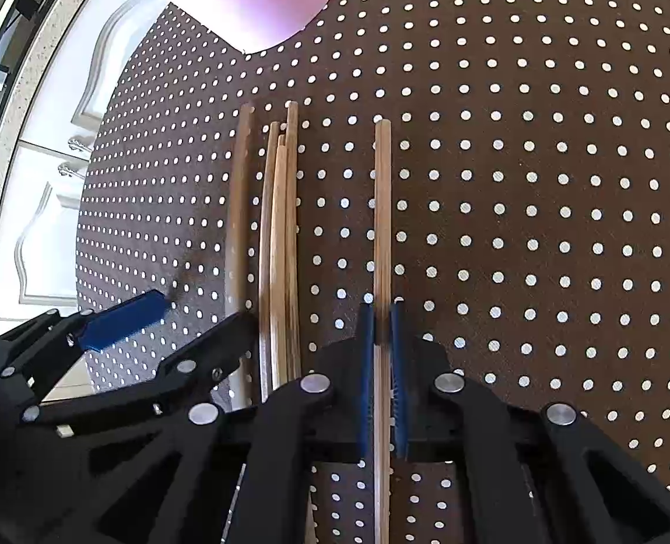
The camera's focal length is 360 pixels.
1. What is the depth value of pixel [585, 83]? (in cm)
approximately 11.7 centimeters
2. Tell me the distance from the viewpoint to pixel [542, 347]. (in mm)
approximately 128 millimeters
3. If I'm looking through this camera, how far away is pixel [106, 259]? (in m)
approximately 0.281 meters
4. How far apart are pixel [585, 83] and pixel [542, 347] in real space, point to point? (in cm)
approximately 12.1 centimeters
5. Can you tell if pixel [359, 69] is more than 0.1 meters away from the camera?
yes
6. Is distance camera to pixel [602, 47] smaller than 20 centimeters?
yes
